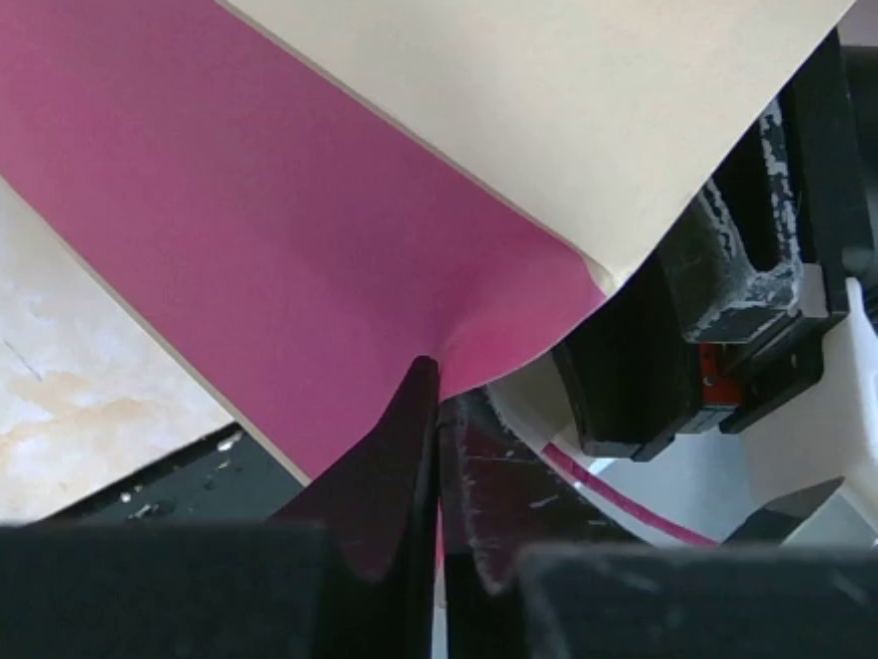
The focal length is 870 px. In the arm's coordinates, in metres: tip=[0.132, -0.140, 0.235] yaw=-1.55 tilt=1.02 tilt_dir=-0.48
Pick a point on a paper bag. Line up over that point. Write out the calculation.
Paper bag: pixel (360, 71)
Spot straight below the gripper: (69, 301)
Error right in the picture ≈ -0.030 m, after correcting for the viewing angle (in raw pixels, the point is right of the landing spot)
Error up in the picture ≈ 0.045 m
Picture right, in the arm's axes = (cos(yaw), sin(yaw)) = (cos(-1.55), sin(-1.55)) = (0.021, -1.000)
Picture up, in the arm's axes = (-sin(yaw), cos(yaw)) = (1.000, 0.021)
Move = error right × picture right + error up × picture up = -0.030 × (0.021, -1.000) + 0.045 × (1.000, 0.021) = (0.044, 0.031) m
New position = tip + move = (0.132, -0.140) + (0.044, 0.031) = (0.176, -0.109) m
Length of the move = √(0.044² + 0.031²) = 0.054 m
Already lined up (within 0.02 m)? 0.054 ≥ 0.02, so no
